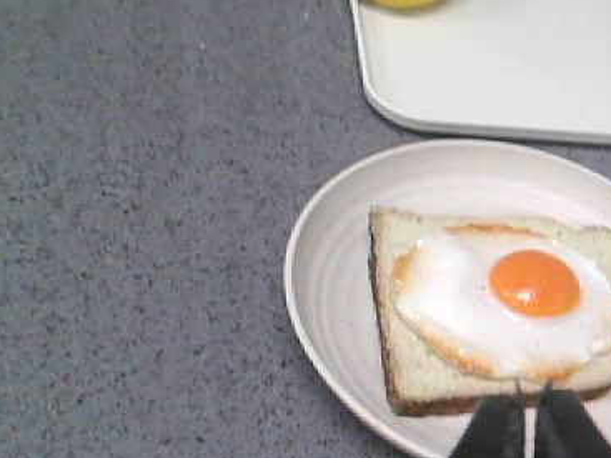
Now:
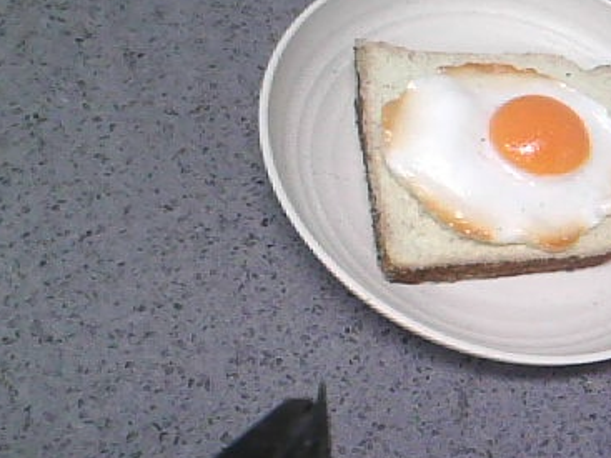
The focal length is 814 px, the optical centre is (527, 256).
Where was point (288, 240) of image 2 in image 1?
[304, 380]
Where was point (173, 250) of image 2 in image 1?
[199, 389]
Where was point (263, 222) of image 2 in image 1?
[282, 364]
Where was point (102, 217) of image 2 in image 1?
[136, 360]
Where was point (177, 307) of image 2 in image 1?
[200, 440]
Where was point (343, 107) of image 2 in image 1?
[358, 263]
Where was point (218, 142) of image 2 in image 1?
[245, 295]
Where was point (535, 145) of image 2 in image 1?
[531, 292]
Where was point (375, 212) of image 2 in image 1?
[385, 352]
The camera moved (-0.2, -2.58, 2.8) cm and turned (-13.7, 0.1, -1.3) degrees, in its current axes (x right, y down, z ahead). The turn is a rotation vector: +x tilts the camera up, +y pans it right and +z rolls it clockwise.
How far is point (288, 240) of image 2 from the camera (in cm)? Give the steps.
Match in image 1: (304, 380)
Lens distortion: small
With the camera's turn undone = (304, 380) rotated by (13.7, -0.1, 1.3) degrees = (303, 179)
Disparity in y = 179 - 240 = -61 px
Pixels from centre = 179 - 256 = -77 px
Depth = (focal length * move down - pixels from centre * move ahead) / disparity = (814 * (-2.58) - (-77) * 2.8) / (-61) = (-2100.12 - (-215.6)) / (-61) = -1884.52 / (-61) = 30.9 cm
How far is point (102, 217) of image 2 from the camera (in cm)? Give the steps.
Match in image 1: (136, 360)
Lens distortion: small
With the camera's turn undone = (136, 360) rotated by (13.7, -0.1, 1.3) degrees = (134, 155)
Disparity in y = 155 - 217 = -62 px
Pixels from centre = 155 - 256 = -101 px
Depth = (focal length * move down - pixels from centre * move ahead) / disparity = (814 * (-2.58) - (-101) * 2.8) / (-62) = (-2100.12 - (-282.8)) / (-62) = -1817.32 / (-62) = 29.3 cm
